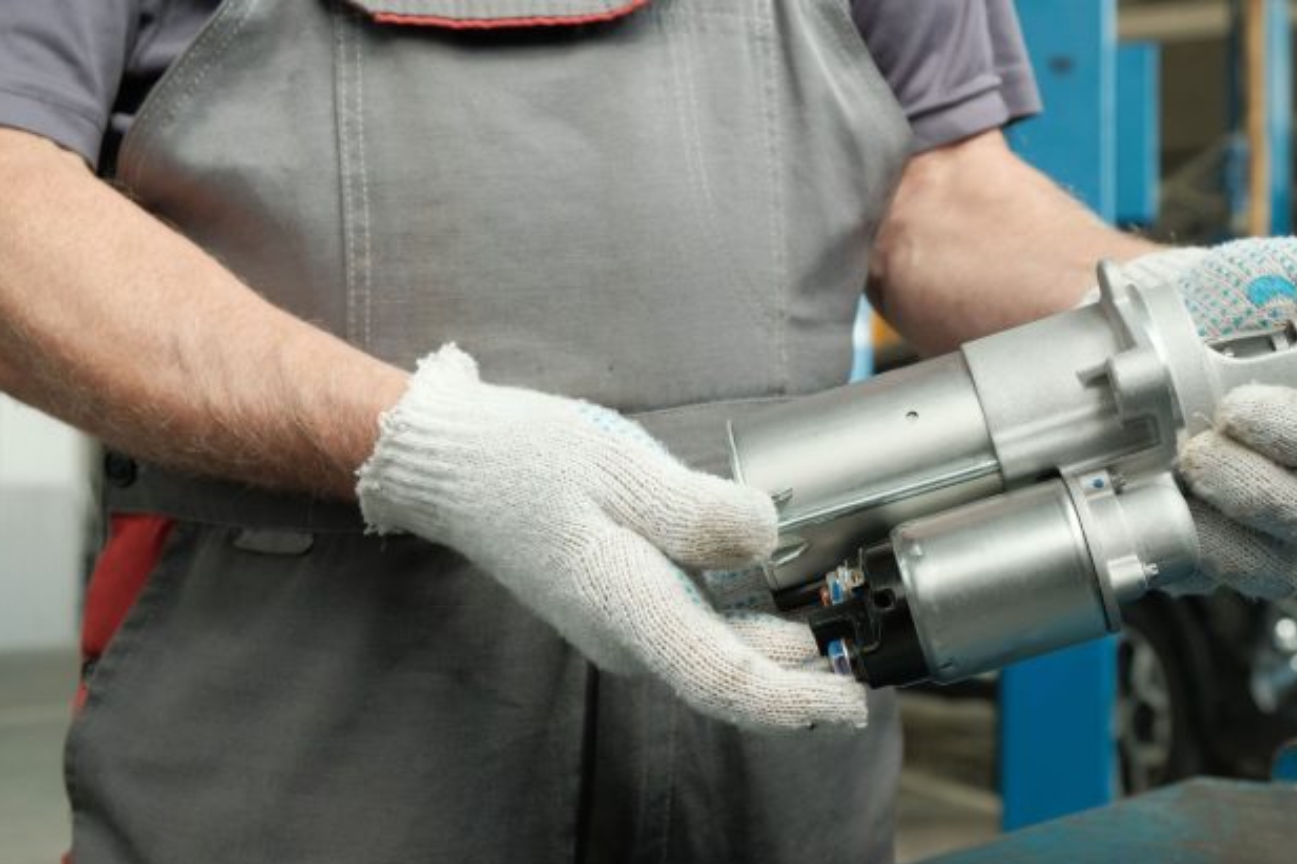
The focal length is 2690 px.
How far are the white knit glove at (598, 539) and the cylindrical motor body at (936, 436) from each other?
13.9 cm
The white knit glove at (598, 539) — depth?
93.8 cm
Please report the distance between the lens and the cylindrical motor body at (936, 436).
99.6 cm
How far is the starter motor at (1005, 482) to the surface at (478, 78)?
28.0 cm
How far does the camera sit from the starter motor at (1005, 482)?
100.3 cm
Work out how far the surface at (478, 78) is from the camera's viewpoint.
109.4 cm
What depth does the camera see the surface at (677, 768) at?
112.2 cm
